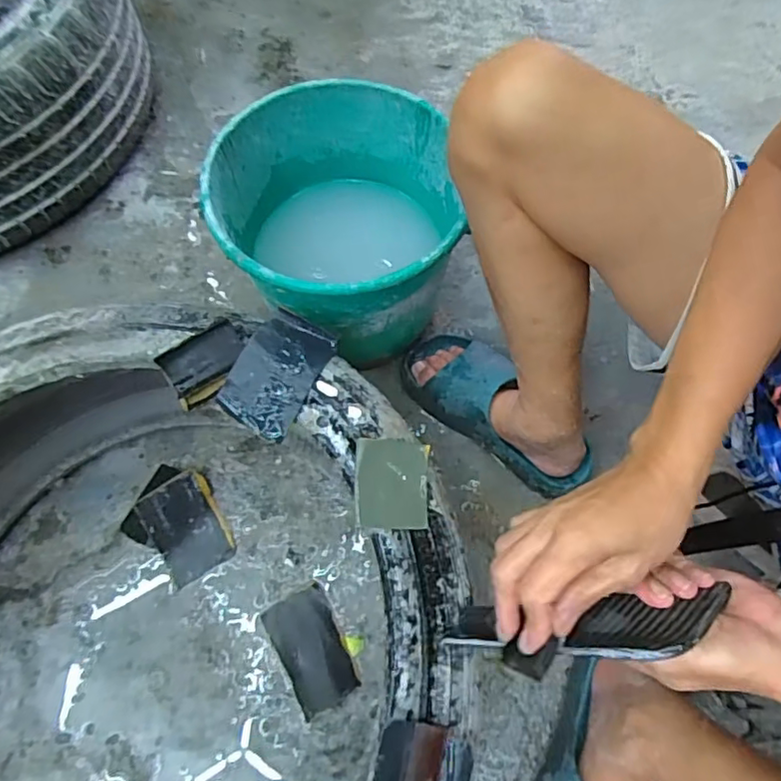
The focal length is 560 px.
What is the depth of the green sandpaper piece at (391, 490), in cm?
45.7
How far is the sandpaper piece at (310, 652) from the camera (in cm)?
60.2
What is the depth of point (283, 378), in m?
0.494
